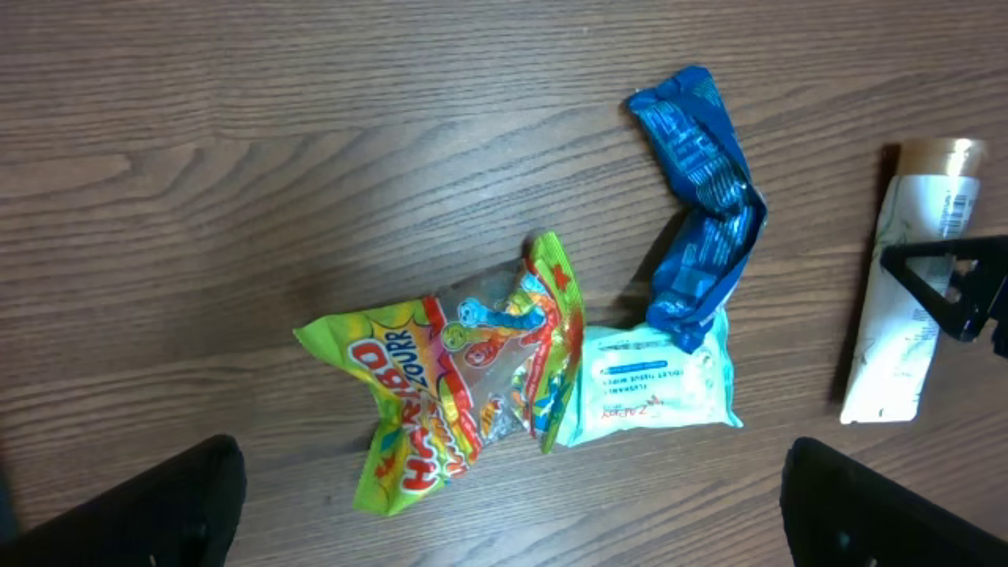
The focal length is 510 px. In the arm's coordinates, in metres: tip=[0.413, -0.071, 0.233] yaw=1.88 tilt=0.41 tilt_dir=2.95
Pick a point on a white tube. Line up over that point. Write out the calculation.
White tube: at (933, 189)
Spot straight below the gripper: (433, 307)
Gap right in the image ≈ 0.342 m
Gap up in the image ≈ 0.076 m
Image right, in the arm's axes = (cos(yaw), sin(yaw)) = (cos(1.88), sin(1.88)) = (-0.304, 0.953)
Image up, in the arm's axes = (-sin(yaw), cos(yaw)) = (-0.953, -0.304)
Move = gap right × image right + gap up × image up = 0.342 × (-0.304, 0.953) + 0.076 × (-0.953, -0.304) = (-0.176, 0.303) m
New position = tip + move = (0.413, -0.071) + (-0.176, 0.303) = (0.237, 0.232) m
Length of the move = √((-0.176)² + 0.303²) = 0.350 m
Lined up already (within 0.02 m)? 0.350 ≥ 0.02, so no
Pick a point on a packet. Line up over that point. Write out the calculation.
Packet: at (649, 385)
Spot straight below the gripper: (433, 307)
Gap right in the image ≈ 0.139 m
Gap up in the image ≈ -0.054 m
Image right, in the arm's axes = (cos(yaw), sin(yaw)) = (cos(1.88), sin(1.88)) = (-0.304, 0.953)
Image up, in the arm's axes = (-sin(yaw), cos(yaw)) = (-0.953, -0.304)
Move = gap right × image right + gap up × image up = 0.139 × (-0.304, 0.953) + (-0.054) × (-0.953, -0.304) = (0.009, 0.149) m
New position = tip + move = (0.413, -0.071) + (0.009, 0.149) = (0.422, 0.078) m
Length of the move = √(0.009² + 0.149²) = 0.149 m
Lined up already (within 0.02 m)? 0.149 ≥ 0.02, so no
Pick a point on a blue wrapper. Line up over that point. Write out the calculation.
Blue wrapper: at (681, 111)
Spot straight below the gripper: (433, 307)
Gap right in the image ≈ 0.153 m
Gap up in the image ≈ 0.120 m
Image right, in the arm's axes = (cos(yaw), sin(yaw)) = (cos(1.88), sin(1.88)) = (-0.304, 0.953)
Image up, in the arm's axes = (-sin(yaw), cos(yaw)) = (-0.953, -0.304)
Move = gap right × image right + gap up × image up = 0.153 × (-0.304, 0.953) + 0.120 × (-0.953, -0.304) = (-0.161, 0.109) m
New position = tip + move = (0.413, -0.071) + (-0.161, 0.109) = (0.252, 0.038) m
Length of the move = √((-0.161)² + 0.109²) = 0.194 m
Lined up already (within 0.02 m)? 0.194 ≥ 0.02, so no
